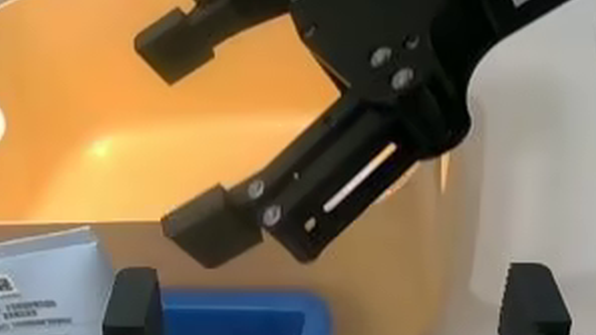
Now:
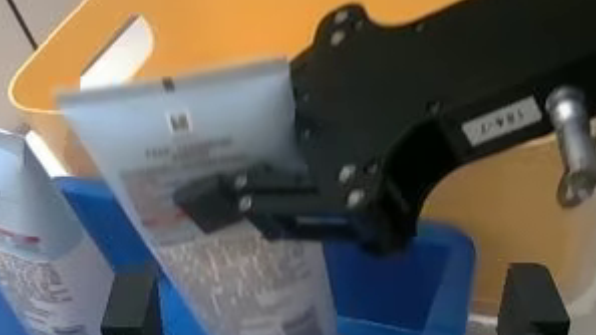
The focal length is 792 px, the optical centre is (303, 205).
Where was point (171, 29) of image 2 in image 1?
[23, 109]
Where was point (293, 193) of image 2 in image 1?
moved
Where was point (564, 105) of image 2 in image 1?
moved
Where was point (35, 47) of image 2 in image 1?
out of view
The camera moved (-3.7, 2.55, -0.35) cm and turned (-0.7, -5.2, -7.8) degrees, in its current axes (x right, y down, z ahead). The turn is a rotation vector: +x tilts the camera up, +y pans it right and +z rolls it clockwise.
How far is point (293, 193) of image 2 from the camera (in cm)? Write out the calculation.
In image 1: it moved, so can't triangulate
Depth by eye ≈ 21.5 cm
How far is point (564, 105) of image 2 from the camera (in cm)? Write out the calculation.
In image 1: it moved, so can't triangulate
Depth by eye ≈ 19.7 cm
